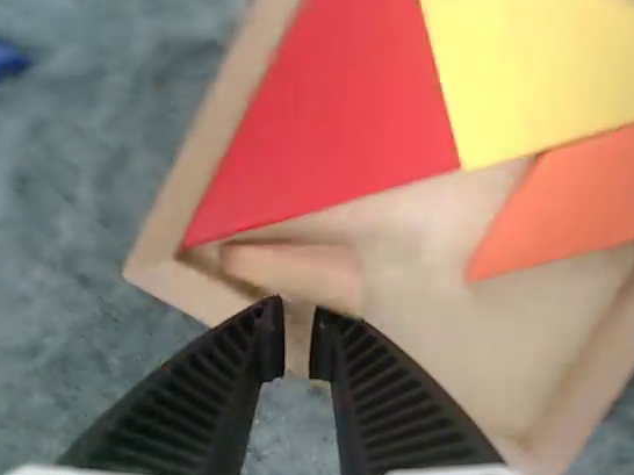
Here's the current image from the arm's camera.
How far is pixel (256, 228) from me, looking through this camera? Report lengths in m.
0.129 meters
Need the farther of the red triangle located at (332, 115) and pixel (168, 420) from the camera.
The red triangle located at (332, 115)
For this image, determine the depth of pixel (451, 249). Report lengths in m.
0.130 meters
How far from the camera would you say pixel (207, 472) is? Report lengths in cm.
7.8 centimeters
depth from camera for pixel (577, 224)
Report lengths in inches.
4.9 inches
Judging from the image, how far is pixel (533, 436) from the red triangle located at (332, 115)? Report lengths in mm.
96 millimeters
